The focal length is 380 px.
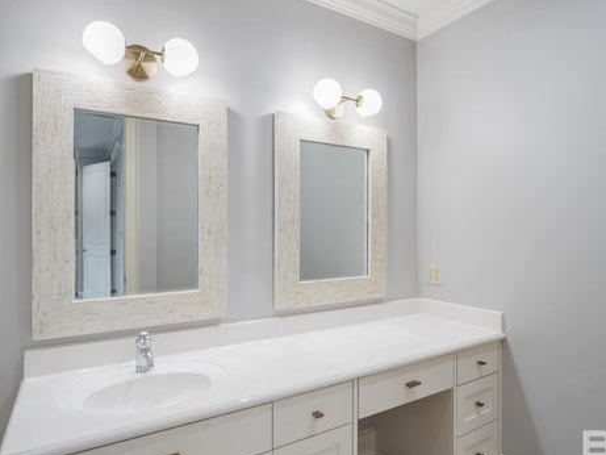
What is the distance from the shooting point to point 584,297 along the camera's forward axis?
1526 millimetres

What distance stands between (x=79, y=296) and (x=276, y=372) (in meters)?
0.73

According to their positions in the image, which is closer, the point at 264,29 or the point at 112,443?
the point at 112,443

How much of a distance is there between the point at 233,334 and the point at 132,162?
79 cm

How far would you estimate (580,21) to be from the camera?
1.55 m

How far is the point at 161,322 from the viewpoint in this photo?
1.40 m

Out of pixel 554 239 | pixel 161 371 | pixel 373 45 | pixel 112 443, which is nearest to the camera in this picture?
pixel 112 443

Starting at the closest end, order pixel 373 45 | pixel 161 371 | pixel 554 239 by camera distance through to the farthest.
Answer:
pixel 161 371 → pixel 554 239 → pixel 373 45

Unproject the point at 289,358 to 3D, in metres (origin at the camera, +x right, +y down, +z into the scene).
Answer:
(-0.05, 0.50, 1.42)

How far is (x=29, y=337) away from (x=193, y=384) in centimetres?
56

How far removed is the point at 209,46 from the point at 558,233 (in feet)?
5.39

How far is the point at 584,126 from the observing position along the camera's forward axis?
1.53 m

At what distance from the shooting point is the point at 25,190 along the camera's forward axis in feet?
4.01

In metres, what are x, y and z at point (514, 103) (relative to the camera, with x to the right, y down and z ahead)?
(0.96, -0.56, 1.76)

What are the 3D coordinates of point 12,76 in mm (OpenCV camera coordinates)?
(-947, -489, 1211)

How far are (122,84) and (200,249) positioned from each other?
663mm

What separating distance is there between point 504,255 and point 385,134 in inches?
33.2

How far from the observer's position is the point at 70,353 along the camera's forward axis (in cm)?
125

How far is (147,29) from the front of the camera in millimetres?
1433

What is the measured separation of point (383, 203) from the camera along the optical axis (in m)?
2.01

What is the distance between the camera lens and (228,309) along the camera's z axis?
5.13ft

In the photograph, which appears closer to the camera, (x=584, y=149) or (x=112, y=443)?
(x=112, y=443)

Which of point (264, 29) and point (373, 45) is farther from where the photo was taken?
point (373, 45)
